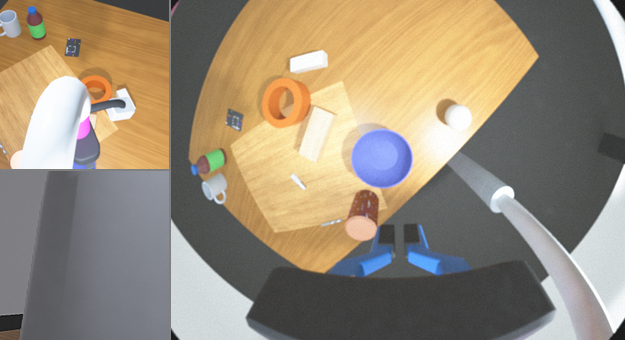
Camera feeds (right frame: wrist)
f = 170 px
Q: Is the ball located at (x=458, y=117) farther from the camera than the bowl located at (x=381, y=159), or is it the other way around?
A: The bowl lies farther out.
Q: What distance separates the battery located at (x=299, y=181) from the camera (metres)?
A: Looks like 0.392 m.
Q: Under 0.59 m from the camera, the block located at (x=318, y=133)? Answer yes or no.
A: yes
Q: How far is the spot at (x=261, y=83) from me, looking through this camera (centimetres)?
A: Around 30.4 cm.
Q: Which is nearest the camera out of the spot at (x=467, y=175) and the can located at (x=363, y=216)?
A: The can located at (x=363, y=216) is in front.
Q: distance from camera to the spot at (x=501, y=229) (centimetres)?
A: It's 134.0 cm away.
